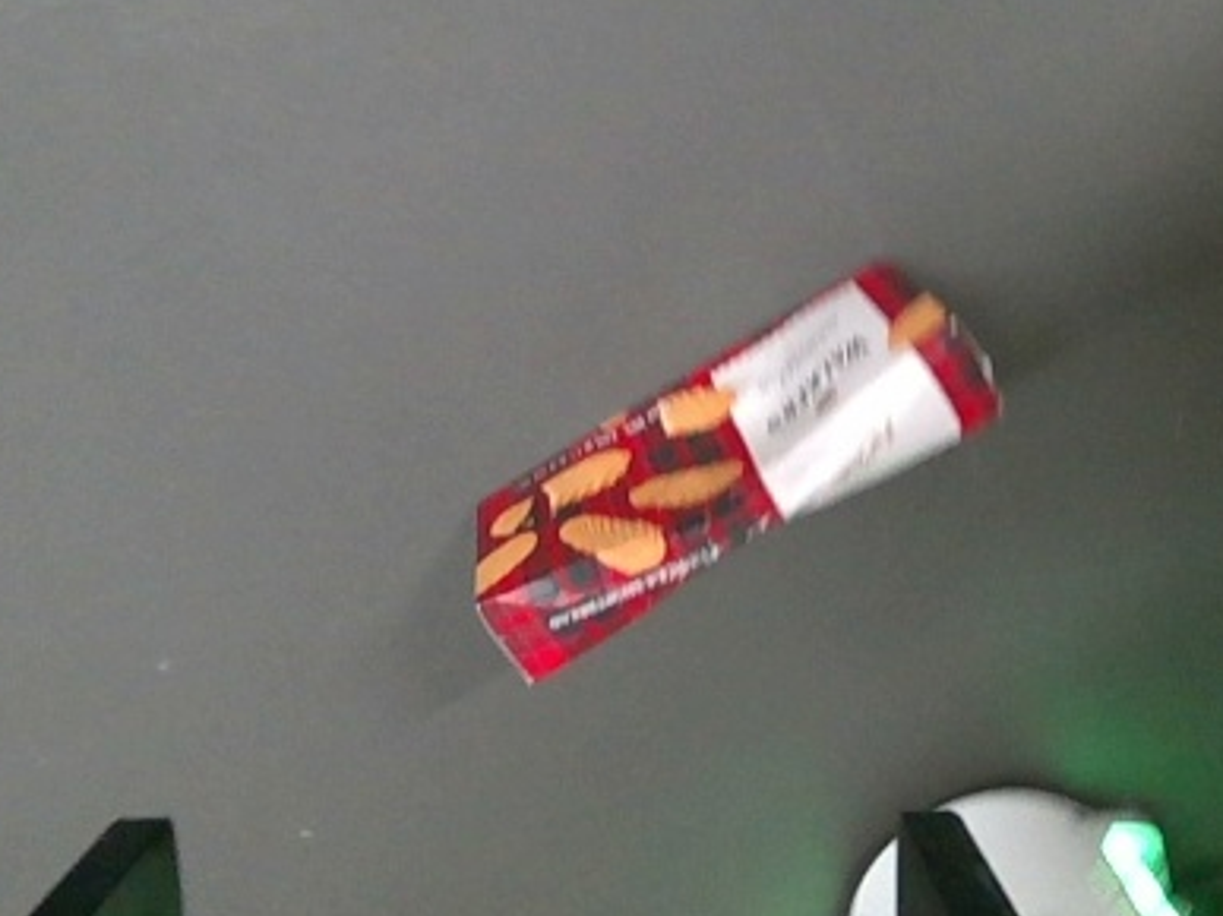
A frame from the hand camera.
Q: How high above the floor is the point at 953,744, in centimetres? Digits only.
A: 0.0
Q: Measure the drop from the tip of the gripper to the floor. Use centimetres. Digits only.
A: 38.3
